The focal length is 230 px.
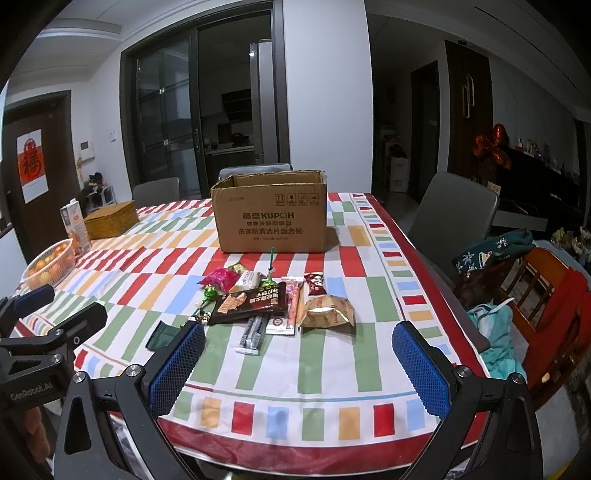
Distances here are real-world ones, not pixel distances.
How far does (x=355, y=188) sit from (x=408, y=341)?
65.16 inches

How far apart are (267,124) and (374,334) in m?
1.736

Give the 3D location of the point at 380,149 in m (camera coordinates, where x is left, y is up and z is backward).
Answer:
(-1.406, 1.809, -3.445)

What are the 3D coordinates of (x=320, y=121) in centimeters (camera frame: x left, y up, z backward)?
(-14.9, 91.8, -137.5)

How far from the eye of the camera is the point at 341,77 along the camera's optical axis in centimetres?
118.7

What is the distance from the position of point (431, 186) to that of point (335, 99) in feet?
3.088

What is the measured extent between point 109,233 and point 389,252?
946 mm

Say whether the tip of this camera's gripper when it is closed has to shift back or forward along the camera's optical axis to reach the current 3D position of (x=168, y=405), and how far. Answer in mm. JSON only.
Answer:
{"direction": "back", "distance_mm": 67}

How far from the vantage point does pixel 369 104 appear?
4.176ft

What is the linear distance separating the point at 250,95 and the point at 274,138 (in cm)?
230.6

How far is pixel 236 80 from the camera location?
2.842 metres

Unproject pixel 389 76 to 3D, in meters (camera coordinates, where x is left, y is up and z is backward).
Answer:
(-1.600, 3.143, -2.869)

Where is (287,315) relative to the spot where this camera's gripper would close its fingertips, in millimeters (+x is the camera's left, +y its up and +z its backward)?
(17, -52, -191)

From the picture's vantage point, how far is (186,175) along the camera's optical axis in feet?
5.799

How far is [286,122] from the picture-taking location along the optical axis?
139.5cm

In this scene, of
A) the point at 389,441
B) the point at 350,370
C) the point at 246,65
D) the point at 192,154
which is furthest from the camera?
the point at 246,65

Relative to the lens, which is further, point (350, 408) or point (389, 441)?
point (350, 408)

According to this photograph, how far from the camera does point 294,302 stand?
0.345m

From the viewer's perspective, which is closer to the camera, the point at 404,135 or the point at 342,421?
the point at 342,421

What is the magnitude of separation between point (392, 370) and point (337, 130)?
1.545 meters

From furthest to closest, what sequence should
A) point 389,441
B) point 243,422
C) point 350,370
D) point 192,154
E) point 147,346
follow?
point 192,154, point 147,346, point 350,370, point 243,422, point 389,441

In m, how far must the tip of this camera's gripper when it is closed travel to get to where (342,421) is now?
0.154

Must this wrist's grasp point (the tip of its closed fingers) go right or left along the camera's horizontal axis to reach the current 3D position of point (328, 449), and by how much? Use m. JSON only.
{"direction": "right", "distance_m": 0.028}

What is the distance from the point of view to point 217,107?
3121mm

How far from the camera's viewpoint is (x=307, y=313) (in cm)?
29.5

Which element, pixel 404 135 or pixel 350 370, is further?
pixel 404 135

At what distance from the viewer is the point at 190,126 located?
1532 millimetres
